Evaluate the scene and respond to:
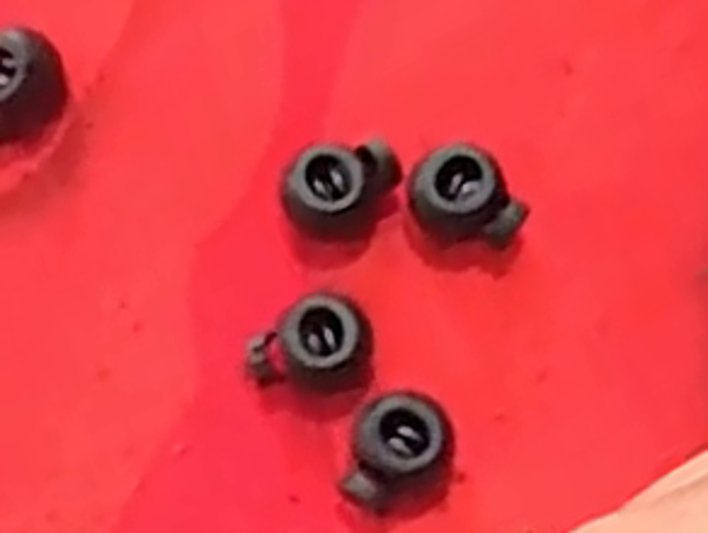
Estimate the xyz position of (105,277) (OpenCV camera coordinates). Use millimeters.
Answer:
(-41, 2, 259)

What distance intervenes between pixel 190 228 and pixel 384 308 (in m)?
0.035

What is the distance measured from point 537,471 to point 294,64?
3.13 inches

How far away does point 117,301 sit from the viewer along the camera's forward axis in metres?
0.258

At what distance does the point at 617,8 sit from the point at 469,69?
2.7 cm

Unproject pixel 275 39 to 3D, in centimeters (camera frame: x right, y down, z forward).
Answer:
(-1.3, -3.8, 26.8)

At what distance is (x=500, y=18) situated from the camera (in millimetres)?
271

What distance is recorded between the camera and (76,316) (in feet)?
0.847

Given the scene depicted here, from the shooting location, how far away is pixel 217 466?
250 mm

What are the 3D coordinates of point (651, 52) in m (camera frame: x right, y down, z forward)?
(0.050, -0.036, 0.267)

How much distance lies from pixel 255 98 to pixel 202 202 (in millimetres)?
20

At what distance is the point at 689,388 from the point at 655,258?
2.2 centimetres

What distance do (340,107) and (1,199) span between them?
0.194ft

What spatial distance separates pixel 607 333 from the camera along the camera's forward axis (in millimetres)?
253

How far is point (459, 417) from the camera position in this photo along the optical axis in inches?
9.72

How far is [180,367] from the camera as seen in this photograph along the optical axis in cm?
25.5

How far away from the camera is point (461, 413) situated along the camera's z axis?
0.812 ft

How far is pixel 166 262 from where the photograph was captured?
0.850 ft
